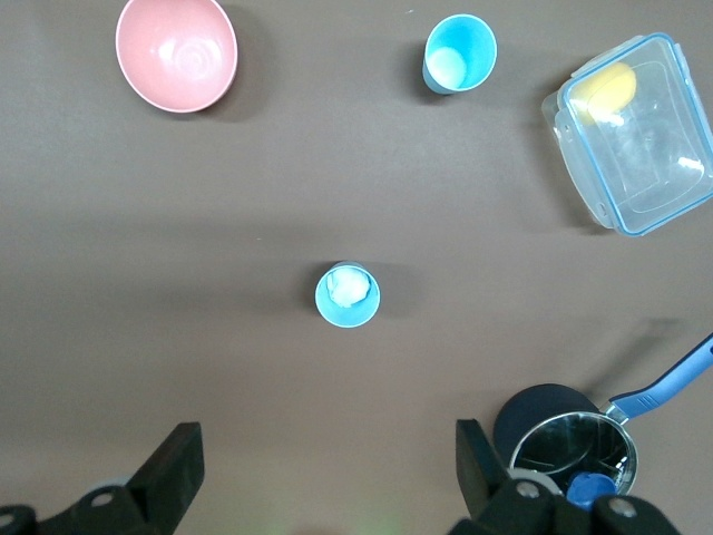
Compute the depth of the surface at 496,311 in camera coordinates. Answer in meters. 0.603 meters
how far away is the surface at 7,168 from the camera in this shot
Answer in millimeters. 554 millimeters
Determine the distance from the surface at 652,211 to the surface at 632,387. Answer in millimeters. 276 millimeters
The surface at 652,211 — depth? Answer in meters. 0.514 meters
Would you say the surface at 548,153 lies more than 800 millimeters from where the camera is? no
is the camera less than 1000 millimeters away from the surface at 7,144 yes
